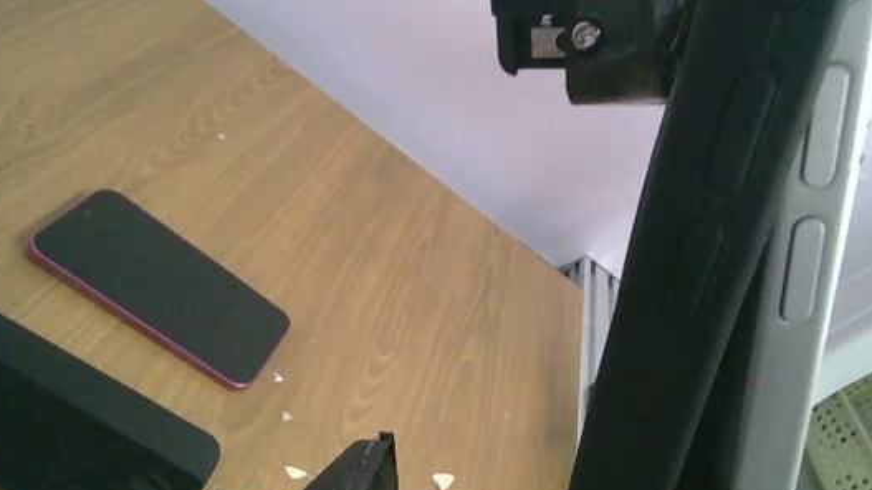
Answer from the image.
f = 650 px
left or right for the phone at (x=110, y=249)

left

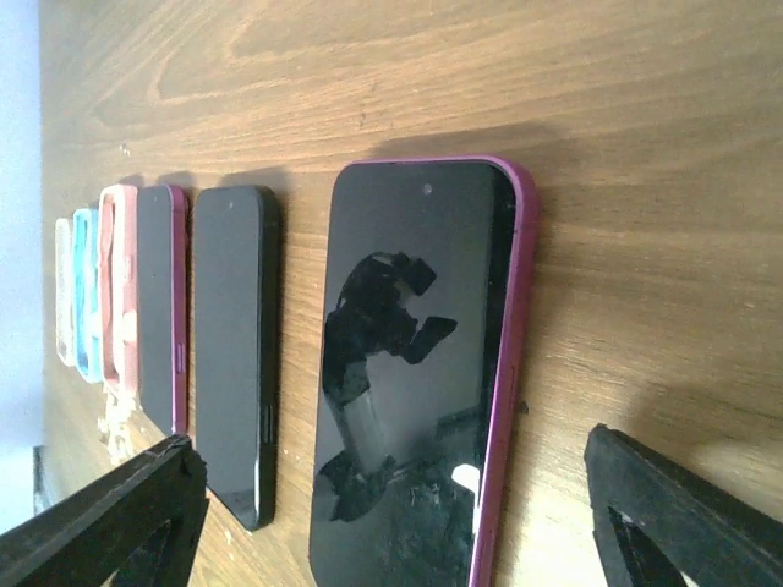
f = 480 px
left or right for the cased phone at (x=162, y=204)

left

